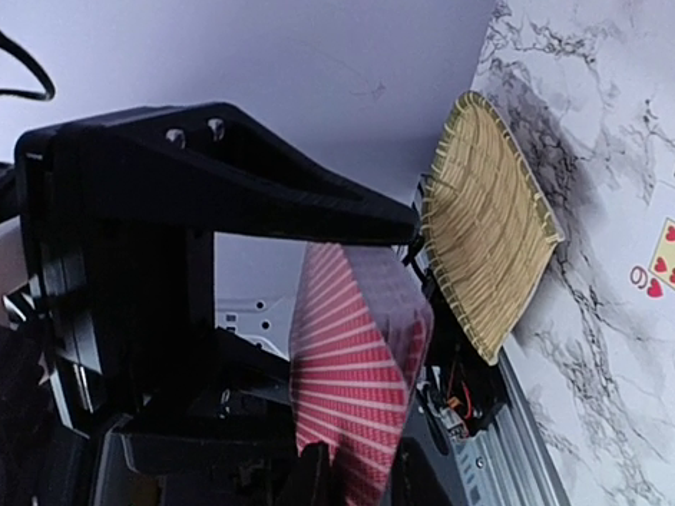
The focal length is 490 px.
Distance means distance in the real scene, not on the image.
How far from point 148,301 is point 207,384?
0.124ft

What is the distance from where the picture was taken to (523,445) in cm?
33.9

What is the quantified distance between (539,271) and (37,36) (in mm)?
531

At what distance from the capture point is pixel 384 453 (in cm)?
8.3

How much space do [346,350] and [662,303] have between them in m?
0.208

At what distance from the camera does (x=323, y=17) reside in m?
0.465

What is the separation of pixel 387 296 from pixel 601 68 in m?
0.274

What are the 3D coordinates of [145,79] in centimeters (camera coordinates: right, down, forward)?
(-21.0, -18.4, 48.4)

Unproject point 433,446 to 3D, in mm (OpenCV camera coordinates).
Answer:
(101, 208, 496)

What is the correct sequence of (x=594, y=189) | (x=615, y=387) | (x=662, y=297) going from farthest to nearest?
(x=594, y=189) → (x=615, y=387) → (x=662, y=297)

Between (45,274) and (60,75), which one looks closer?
(45,274)

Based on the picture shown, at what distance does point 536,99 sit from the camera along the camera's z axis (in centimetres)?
35.3

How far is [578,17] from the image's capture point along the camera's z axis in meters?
0.294

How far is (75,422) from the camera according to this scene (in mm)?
141

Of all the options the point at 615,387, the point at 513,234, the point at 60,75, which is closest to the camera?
the point at 615,387

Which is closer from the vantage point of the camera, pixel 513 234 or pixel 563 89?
pixel 563 89

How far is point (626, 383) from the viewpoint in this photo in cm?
24.0

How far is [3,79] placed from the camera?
1.482 ft

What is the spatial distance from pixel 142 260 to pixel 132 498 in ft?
14.398

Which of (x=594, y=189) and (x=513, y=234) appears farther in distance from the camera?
(x=513, y=234)

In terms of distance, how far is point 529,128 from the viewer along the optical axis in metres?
0.364

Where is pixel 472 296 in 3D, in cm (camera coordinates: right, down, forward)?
(11.1, 3.6, 39.7)

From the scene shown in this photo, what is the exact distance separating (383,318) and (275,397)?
0.327ft
